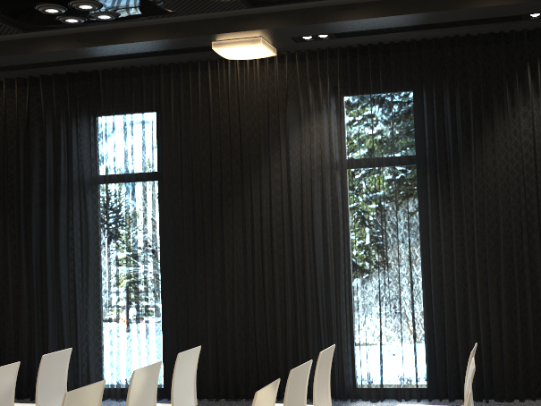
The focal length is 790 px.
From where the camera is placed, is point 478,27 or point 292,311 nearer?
point 478,27

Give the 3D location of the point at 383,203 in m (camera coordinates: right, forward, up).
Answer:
(1.11, 7.72, 0.00)

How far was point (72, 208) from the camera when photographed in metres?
8.52

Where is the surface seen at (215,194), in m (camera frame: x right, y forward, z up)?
(-0.56, 8.07, 0.09)

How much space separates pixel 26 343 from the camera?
8.65 metres

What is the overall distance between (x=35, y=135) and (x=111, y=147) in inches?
35.5

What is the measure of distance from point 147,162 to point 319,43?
7.14 feet

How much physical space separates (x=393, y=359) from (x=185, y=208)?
257cm

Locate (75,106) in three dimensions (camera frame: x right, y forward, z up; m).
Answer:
(-2.07, 8.62, 1.03)

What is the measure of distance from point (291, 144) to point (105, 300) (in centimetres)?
257

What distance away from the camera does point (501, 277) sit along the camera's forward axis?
723 centimetres

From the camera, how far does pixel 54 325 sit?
8.60m

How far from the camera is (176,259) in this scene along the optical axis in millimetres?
8183

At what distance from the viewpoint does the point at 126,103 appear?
332 inches

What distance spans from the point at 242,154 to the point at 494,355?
3.11 metres

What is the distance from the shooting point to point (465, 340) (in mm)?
7407

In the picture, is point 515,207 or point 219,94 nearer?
point 515,207

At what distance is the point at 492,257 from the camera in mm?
7228

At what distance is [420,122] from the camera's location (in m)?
7.57

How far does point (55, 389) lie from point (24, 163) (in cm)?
358

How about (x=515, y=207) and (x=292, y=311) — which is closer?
(x=515, y=207)
